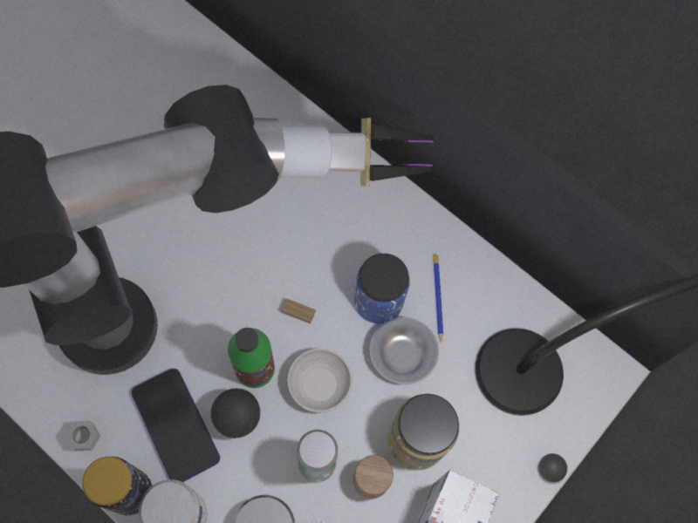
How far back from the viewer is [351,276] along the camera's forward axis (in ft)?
4.29

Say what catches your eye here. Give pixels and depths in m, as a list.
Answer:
- nut [76, 430]: 1.199 m
- block [297, 310]: 1.272 m
- cylinder [372, 477]: 1.141 m
- ball [552, 467]: 1.179 m

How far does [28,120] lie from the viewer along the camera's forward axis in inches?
54.45

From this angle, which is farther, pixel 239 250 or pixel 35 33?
pixel 35 33

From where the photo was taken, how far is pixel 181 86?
141.6cm

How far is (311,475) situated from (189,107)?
501 mm

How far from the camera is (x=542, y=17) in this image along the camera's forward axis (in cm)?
252.9

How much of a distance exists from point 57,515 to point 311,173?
4.263 ft

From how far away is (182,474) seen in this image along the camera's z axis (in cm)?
118.6

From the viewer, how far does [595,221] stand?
3.741 feet

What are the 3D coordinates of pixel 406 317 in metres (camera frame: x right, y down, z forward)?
(0.084, 0.083, 1.255)

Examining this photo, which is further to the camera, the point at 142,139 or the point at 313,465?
the point at 313,465

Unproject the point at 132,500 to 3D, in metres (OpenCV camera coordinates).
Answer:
(-0.276, 0.305, 1.082)

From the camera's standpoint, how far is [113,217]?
0.93m

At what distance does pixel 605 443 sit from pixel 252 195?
53.82 inches

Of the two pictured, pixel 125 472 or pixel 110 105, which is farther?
pixel 110 105

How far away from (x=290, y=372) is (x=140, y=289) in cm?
25.4

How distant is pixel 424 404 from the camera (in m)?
1.10
